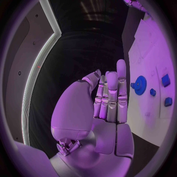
Out of the point at (87,73) and the point at (50,73), closest to the camera is the point at (87,73).
Of the point at (53,99) and the point at (49,76), the one in front from the camera's view is the point at (53,99).
As far as I can tell, the point at (94,59) is 63.2 cm from the camera.
The photo places the point at (80,56) at a depth of 67.2 cm.
The range from the camera to the point at (112,66) is 58.6 cm.
